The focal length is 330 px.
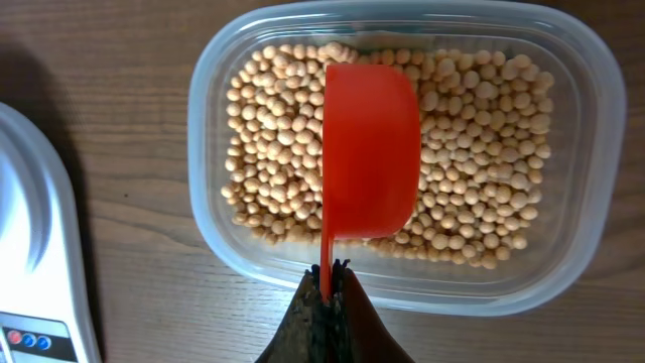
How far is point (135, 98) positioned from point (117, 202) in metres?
0.08

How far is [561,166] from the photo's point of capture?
5.10 inches

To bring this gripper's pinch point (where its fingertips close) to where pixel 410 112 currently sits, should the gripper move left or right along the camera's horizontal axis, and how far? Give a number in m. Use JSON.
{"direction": "right", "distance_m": 0.027}

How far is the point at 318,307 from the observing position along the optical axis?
0.08 metres

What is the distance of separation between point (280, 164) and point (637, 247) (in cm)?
19.9

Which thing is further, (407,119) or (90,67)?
(90,67)

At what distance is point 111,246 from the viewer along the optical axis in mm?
246

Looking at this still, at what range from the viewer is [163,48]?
0.21 metres

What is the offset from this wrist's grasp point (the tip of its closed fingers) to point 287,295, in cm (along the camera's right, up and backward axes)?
(-2.2, -4.6, -13.1)

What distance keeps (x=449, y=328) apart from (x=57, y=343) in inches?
11.33

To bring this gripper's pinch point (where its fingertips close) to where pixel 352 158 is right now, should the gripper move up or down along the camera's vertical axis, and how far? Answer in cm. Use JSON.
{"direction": "up", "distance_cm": 4.0}

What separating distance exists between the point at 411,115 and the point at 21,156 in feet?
0.82

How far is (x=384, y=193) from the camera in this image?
0.298 ft

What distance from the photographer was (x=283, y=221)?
15.8 centimetres

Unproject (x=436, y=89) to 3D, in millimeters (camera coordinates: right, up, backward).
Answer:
(50, 39, -140)

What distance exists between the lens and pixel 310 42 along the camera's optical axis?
0.447 feet

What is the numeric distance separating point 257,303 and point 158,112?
14.8 centimetres

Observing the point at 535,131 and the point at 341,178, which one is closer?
the point at 341,178

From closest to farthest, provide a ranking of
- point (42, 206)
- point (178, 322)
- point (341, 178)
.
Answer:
point (341, 178) → point (42, 206) → point (178, 322)

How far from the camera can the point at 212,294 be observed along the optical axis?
237 mm

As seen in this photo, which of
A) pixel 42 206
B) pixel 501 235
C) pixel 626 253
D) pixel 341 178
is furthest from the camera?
pixel 42 206

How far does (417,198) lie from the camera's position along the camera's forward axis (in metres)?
0.15

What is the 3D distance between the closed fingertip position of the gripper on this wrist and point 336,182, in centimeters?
3.5

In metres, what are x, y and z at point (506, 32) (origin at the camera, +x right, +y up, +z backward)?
(0.070, 0.055, -0.121)

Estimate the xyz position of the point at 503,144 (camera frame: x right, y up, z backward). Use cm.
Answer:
(7.8, 1.5, -13.8)

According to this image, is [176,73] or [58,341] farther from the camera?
[58,341]

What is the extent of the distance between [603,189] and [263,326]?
210mm
